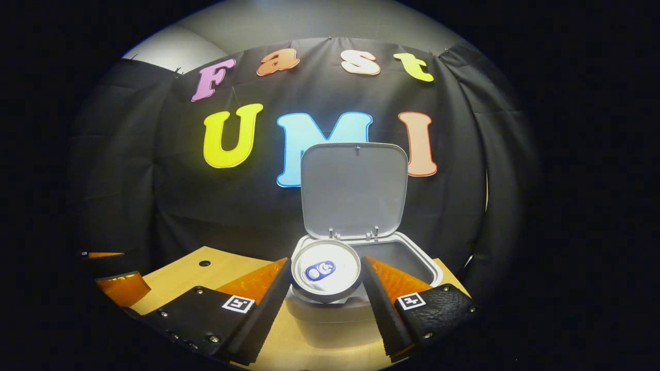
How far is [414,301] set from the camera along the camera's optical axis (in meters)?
0.06

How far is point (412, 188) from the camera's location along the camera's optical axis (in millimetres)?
567

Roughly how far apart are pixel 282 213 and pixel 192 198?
46.3 cm

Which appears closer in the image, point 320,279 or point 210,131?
point 320,279

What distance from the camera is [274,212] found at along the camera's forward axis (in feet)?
1.89

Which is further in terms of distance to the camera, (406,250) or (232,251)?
(232,251)

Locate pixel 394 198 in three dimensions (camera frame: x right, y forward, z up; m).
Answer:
(0.131, 0.295, -0.019)

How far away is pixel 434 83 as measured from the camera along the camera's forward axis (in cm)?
52.1

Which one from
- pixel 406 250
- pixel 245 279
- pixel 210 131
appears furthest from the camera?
pixel 210 131

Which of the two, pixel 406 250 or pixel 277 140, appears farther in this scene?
pixel 277 140

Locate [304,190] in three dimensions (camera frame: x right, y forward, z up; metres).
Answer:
(-0.037, 0.281, -0.001)

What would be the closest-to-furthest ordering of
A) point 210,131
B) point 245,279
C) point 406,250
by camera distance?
point 245,279 → point 406,250 → point 210,131

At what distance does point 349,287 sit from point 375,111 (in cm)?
63.2

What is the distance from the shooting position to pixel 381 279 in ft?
0.33

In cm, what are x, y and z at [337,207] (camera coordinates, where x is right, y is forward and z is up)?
(2.1, 29.3, -3.6)

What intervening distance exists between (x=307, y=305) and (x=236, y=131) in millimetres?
665

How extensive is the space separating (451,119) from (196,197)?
4.043 feet

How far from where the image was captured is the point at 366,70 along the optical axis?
533mm

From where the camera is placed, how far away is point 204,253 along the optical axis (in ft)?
1.79

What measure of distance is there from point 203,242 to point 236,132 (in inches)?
23.78

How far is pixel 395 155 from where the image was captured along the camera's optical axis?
0.893 ft

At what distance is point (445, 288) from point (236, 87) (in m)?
0.89

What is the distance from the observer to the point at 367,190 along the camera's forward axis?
0.945 feet
